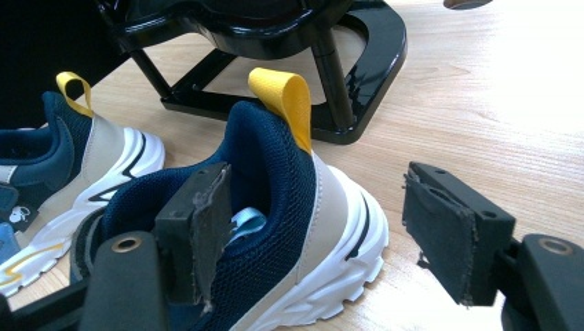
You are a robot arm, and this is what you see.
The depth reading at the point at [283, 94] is 10.8 cm.
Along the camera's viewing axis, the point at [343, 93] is 21.2 cm out.
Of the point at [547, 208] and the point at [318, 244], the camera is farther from the point at [547, 208].
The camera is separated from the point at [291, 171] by 11.3 cm.
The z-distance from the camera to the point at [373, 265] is 15.6 cm.
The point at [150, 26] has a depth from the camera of 25.7 cm.
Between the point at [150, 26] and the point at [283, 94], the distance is 21.2 cm.
